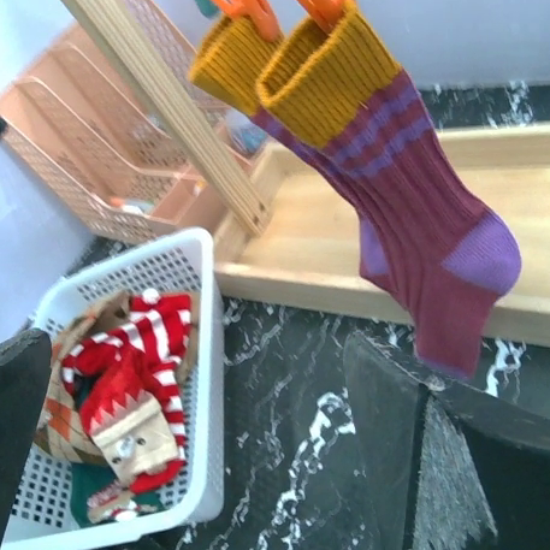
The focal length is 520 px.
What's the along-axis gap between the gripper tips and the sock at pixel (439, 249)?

136 mm

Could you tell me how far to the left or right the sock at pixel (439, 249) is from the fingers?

right 144 mm

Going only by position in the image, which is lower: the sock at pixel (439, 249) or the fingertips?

the fingertips

